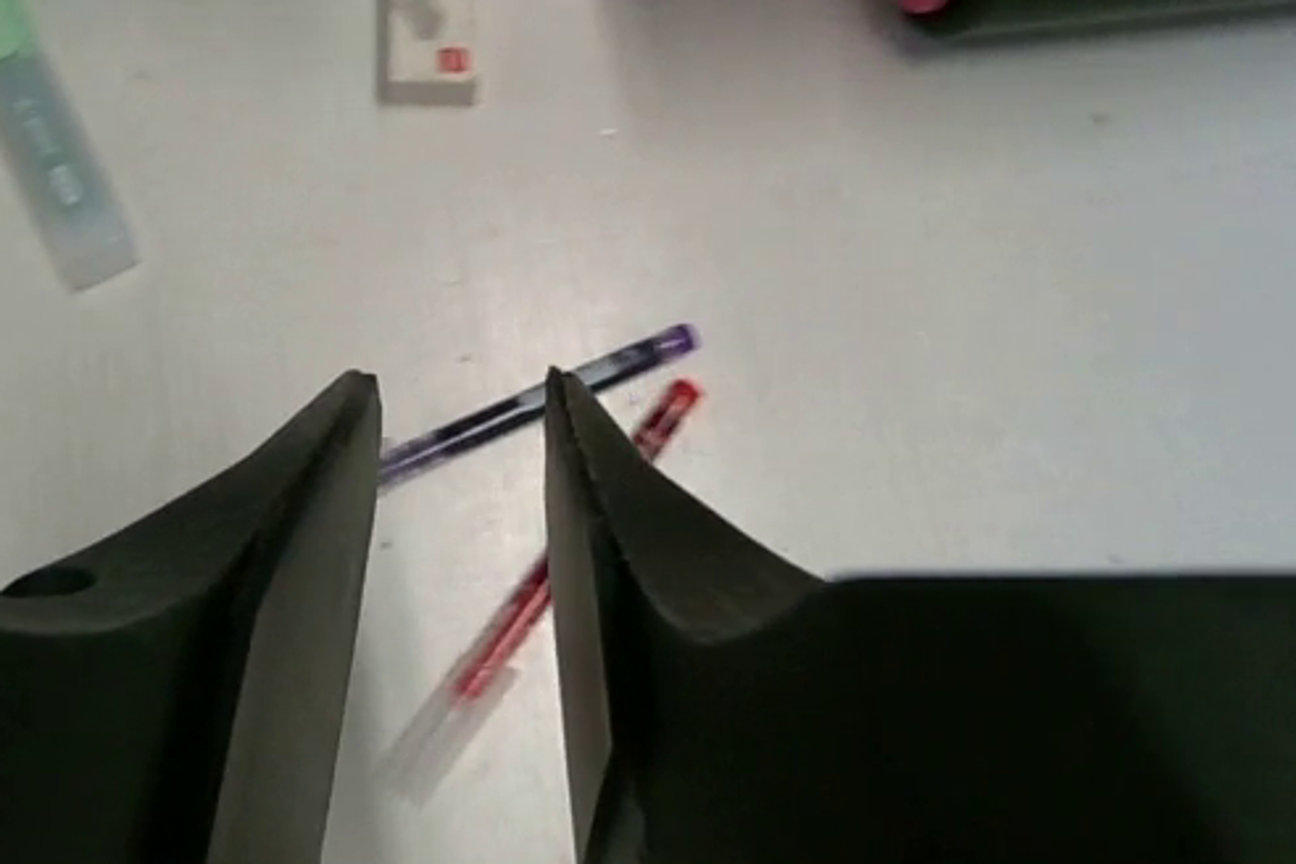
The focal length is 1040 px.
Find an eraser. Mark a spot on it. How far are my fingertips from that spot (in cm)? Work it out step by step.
Where the fingertips would meet: pixel (460, 399), depth ≈ 14.9 cm
Eraser: pixel (428, 22), depth ≈ 33.1 cm
Forward = object depth − fingertip depth = 33.1 − 14.9 = 18.2 cm
Right of the fingertips ≈ -1.8 cm
Down from the fingertips ≈ -10.1 cm
Total distance = √(forward² + right² + down²) = √(18.2² + (-1.8)² + (-10.1)²) = 20.9 cm
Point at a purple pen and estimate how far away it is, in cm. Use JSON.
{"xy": [636, 356], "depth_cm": 31.8}
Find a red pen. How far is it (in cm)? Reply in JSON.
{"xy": [504, 633], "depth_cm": 29.1}
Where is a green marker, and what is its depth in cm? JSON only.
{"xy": [30, 117], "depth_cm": 31.7}
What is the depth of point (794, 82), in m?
0.356
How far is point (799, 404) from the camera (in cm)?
32.3
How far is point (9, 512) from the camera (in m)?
0.290
